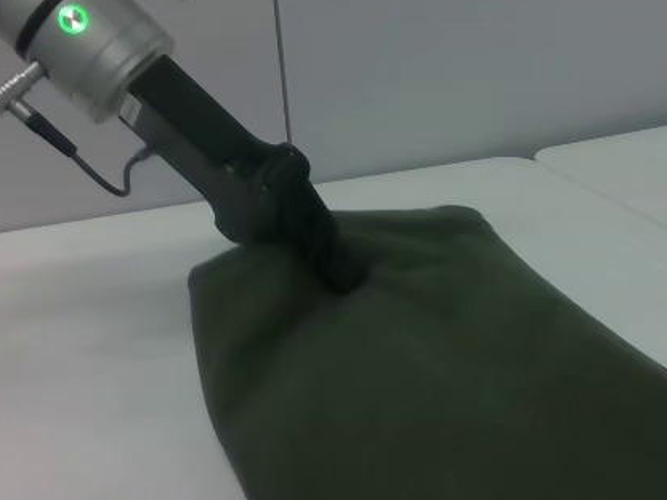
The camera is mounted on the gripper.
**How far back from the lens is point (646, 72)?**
around 88.2 cm

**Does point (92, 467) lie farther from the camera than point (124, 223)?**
no

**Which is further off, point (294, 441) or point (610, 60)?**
point (610, 60)

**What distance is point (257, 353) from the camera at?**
around 51.1 cm

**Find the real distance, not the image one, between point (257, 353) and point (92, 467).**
around 10.5 cm

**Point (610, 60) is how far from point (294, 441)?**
around 56.7 cm

